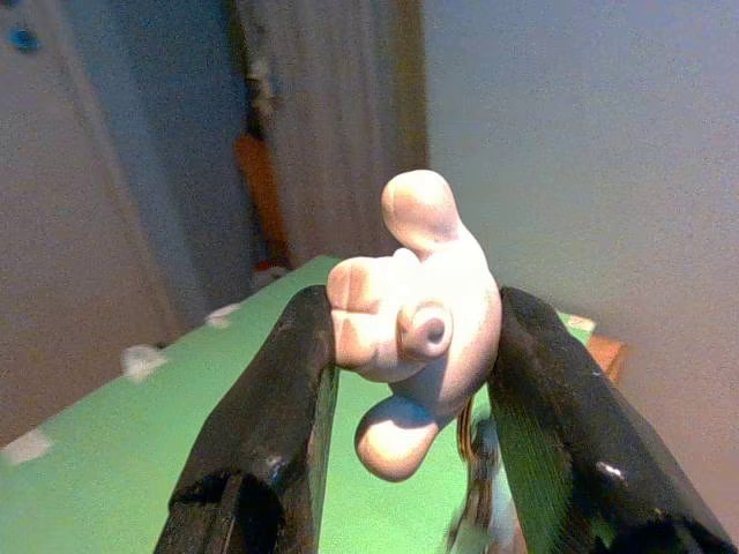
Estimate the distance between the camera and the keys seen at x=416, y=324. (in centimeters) Somewhere near 8.0 centimetres.
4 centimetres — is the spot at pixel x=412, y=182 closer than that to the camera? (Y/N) N
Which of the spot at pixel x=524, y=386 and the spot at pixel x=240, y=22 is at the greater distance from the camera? It would be the spot at pixel x=240, y=22.
